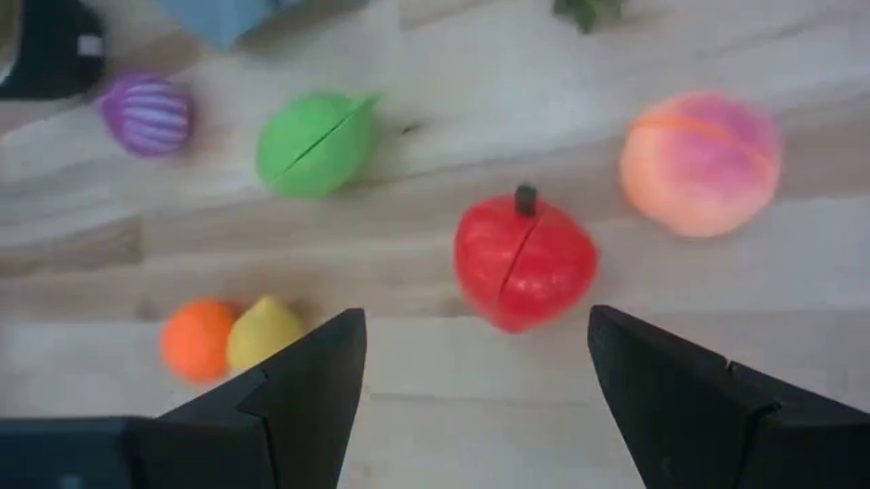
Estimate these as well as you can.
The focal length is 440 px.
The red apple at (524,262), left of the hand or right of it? right
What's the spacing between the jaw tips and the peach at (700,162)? 102 mm
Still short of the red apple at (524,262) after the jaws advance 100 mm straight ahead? no
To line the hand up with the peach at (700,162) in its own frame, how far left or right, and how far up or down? 80 mm to the right, 30 mm up
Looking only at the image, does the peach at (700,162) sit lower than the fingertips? no
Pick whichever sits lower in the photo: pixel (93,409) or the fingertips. pixel (93,409)
